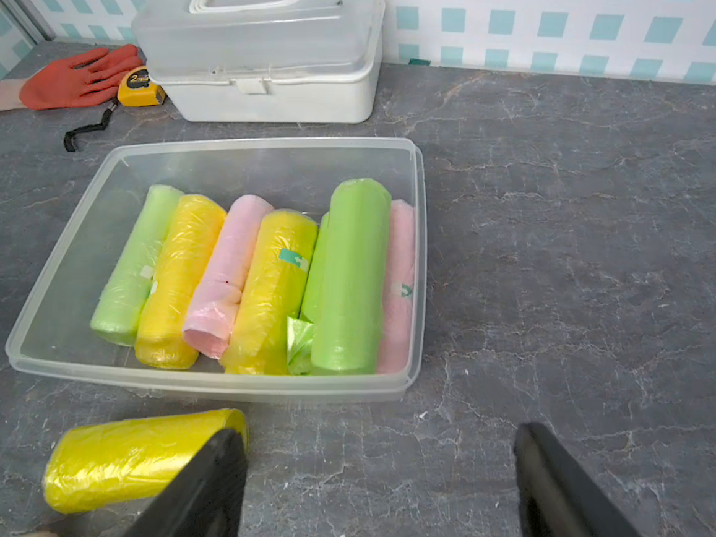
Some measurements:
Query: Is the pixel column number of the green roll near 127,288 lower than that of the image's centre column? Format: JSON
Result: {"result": "yes"}
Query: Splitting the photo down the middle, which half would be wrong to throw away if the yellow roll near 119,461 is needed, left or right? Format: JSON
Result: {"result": "left"}
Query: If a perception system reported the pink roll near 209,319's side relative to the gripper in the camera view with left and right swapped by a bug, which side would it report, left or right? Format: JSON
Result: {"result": "right"}
